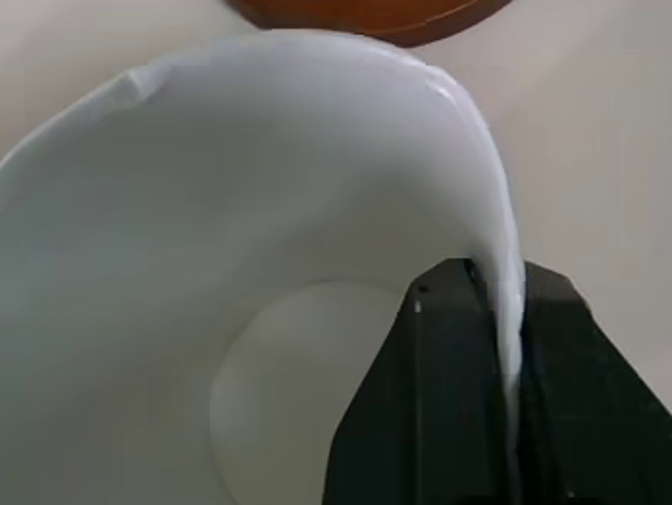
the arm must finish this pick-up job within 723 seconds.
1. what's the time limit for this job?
723 seconds
2. Depth difference? the surface at [528, 133] vs. the surface at [235, 301]. [centimetres] Answer in JSON.
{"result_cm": 4.1}
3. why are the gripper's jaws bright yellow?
they aren't yellow, the jaws are black.
4. Who is nearer to the camera, the surface at [624, 149] or the surface at [52, 266]? Answer in JSON.
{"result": "surface at [52, 266]"}
5. What distance separates the surface at [538, 330] from the camera (centimetres)? Answer in JSON.
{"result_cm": 7.0}
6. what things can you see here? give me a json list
["white cup or bowl", "black gripper jaws", "brown rounded object", "pale surface"]
7. By how much does the camera's distance to the cup at [162, 336] exceed its distance to the surface at [85, 128] (centimetres)? Answer in JSON.
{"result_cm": 3.9}
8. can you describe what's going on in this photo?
a close-up looks down into a smooth white cup or bowl, with a black gripper pinching its rim on the right. part of a brown, rounded object shows at the top edge. everything is on or above a plain, pale surface.
